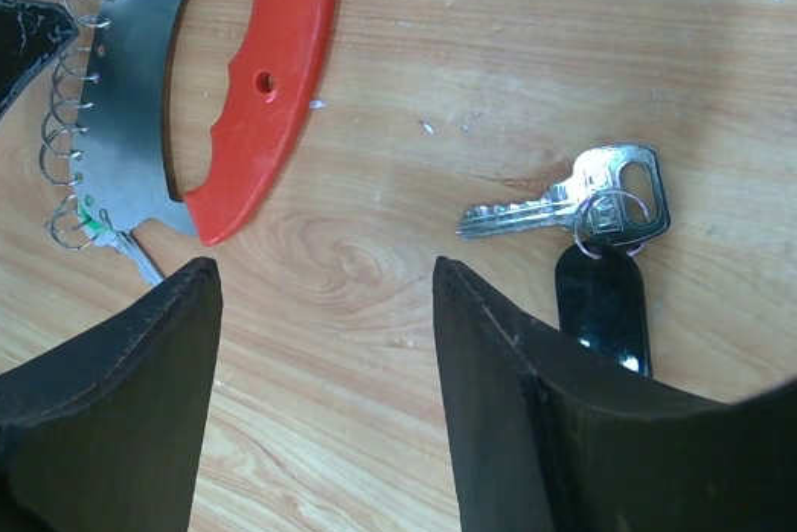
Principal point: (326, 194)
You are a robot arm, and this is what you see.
Describe the black-tagged key's position with the gripper's fingertips as the reference point: three values x, y, z in centimetres, camera axes x right, y forward, z up.
(7.2, 1.0, -0.4)
What is the position of the red grip in centimetres, measured from the camera along the axes x right, y forward, z up?
(-1.5, 19.5, 3.9)
